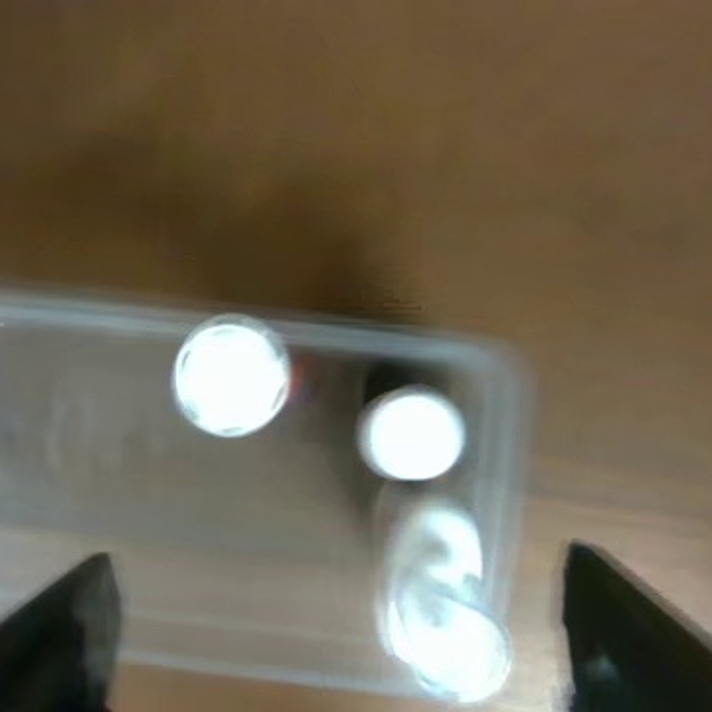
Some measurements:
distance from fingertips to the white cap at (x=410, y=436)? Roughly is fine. 130 millimeters
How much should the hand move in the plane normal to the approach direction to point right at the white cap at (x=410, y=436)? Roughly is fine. right 32 millimeters, down 46 millimeters
